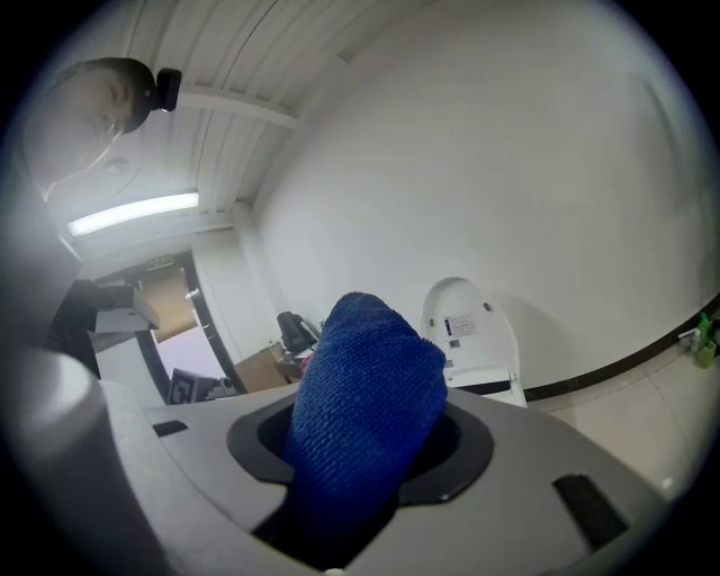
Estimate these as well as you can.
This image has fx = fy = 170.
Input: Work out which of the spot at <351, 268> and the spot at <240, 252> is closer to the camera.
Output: the spot at <351, 268>
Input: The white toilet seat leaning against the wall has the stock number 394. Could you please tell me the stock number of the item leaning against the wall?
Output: Its stock number is 394.
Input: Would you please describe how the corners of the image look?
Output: Dark, with a round fisheye vignette
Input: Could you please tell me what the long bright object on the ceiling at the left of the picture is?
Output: A ceiling light
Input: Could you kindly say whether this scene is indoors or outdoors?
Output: Indoors
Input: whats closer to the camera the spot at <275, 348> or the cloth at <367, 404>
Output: the cloth at <367, 404>
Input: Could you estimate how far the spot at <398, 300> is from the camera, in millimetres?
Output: about 1027 millimeters
